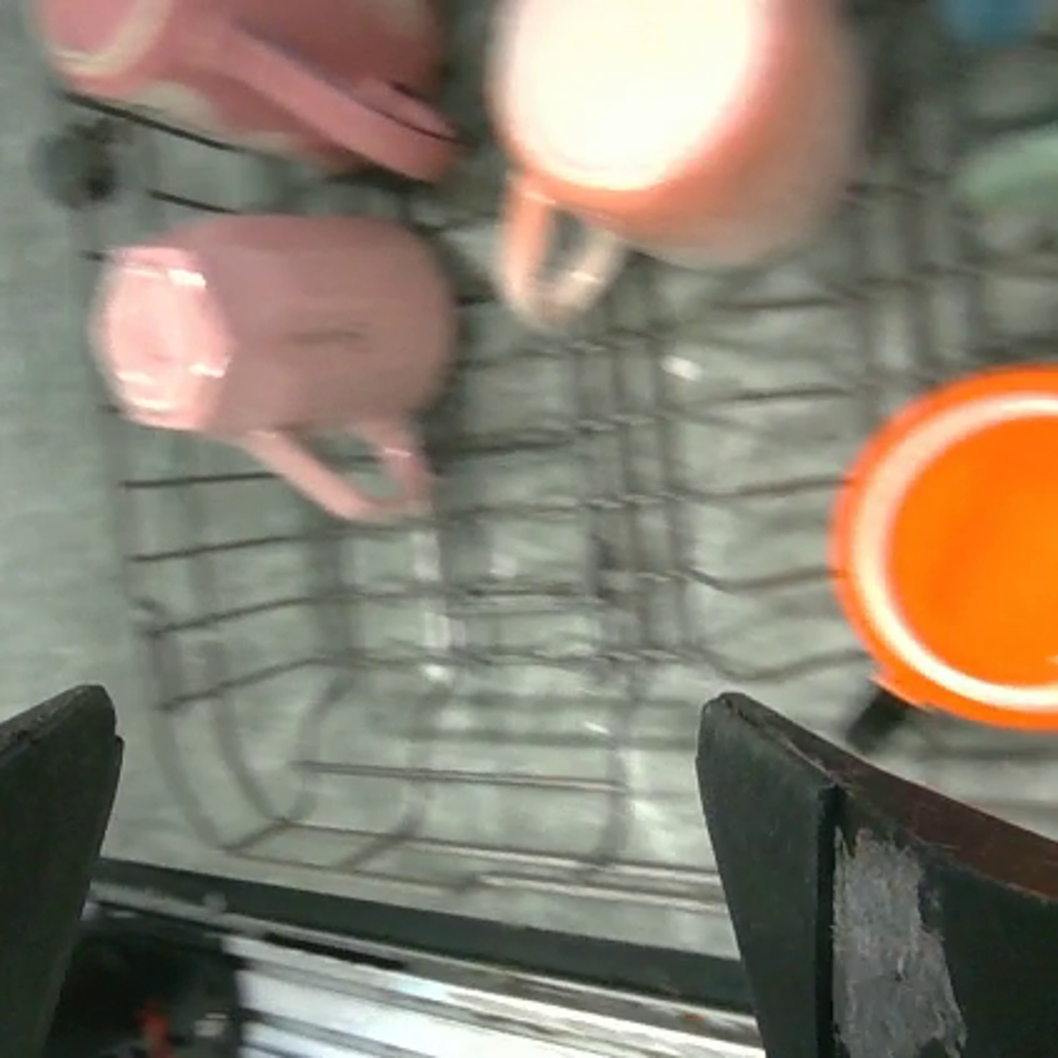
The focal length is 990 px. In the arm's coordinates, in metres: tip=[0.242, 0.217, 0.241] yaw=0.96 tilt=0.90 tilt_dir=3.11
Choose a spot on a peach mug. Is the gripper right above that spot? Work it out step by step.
Peach mug: at (689, 126)
Going straight down, the gripper lands at: (812, 550)
Error right in the image ≈ -0.012 m
Error up in the image ≈ 0.115 m
Image right, in the arm's axes = (cos(yaw), sin(yaw)) = (cos(0.96), sin(0.96)) = (0.574, 0.819)
Image up, in the arm's axes = (-sin(yaw), cos(yaw)) = (-0.819, 0.574)
Move = error right × image right + error up × image up = -0.012 × (0.574, 0.819) + 0.115 × (-0.819, 0.574) = (-0.101, 0.056) m
Target = tip + move = (0.242, 0.217) + (-0.101, 0.056) = (0.141, 0.273) m
Distance to move = √((-0.101)² + 0.056²) = 0.115 m
Lined up (within 0.02 m)? 0.115 ≥ 0.02, so no
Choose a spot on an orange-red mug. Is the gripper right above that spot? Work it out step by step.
Orange-red mug: at (1029, 549)
Going straight down, the gripper lands at: (812, 550)
Error right in the image ≈ 0.070 m
Error up in the image ≈ 0.015 m
Image right, in the arm's axes = (cos(yaw), sin(yaw)) = (cos(0.96), sin(0.96)) = (0.574, 0.819)
Image up, in the arm's axes = (-sin(yaw), cos(yaw)) = (-0.819, 0.574)
Move = error right × image right + error up × image up = 0.070 × (0.574, 0.819) + 0.015 × (-0.819, 0.574) = (0.028, 0.066) m
Target = tip + move = (0.242, 0.217) + (0.028, 0.066) = (0.270, 0.283) m
Distance to move = √(0.028² + 0.066²) = 0.072 m
Lined up (within 0.02 m)? 0.072 ≥ 0.02, so no
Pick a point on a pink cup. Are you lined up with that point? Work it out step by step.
Pink cup: at (316, 81)
Going straight down, the gripper lands at: (812, 550)
Error right in the image ≈ -0.137 m
Error up in the image ≈ 0.149 m
Image right, in the arm's axes = (cos(yaw), sin(yaw)) = (cos(0.96), sin(0.96)) = (0.574, 0.819)
Image up, in the arm's axes = (-sin(yaw), cos(yaw)) = (-0.819, 0.574)
Move = error right × image right + error up × image up = -0.137 × (0.574, 0.819) + 0.149 × (-0.819, 0.574) = (-0.201, -0.027) m
Target = tip + move = (0.242, 0.217) + (-0.201, -0.027) = (0.041, 0.190) m
Distance to move = √((-0.201)² + (-0.027)²) = 0.203 m
Lined up (within 0.02 m)? 0.203 ≥ 0.02, so no
